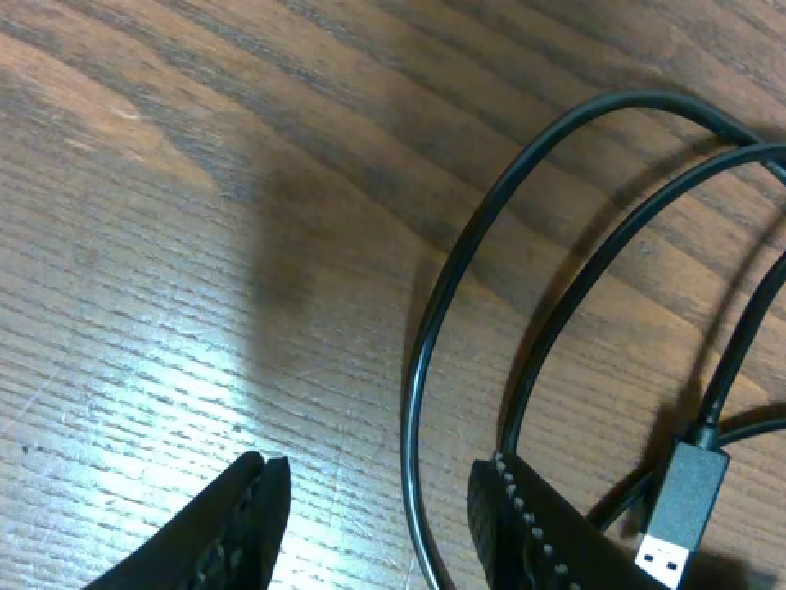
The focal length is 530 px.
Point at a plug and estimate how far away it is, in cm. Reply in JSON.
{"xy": [693, 477], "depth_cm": 13.9}
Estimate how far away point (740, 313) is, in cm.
14.5
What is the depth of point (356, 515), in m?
0.140
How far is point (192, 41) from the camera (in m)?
0.119
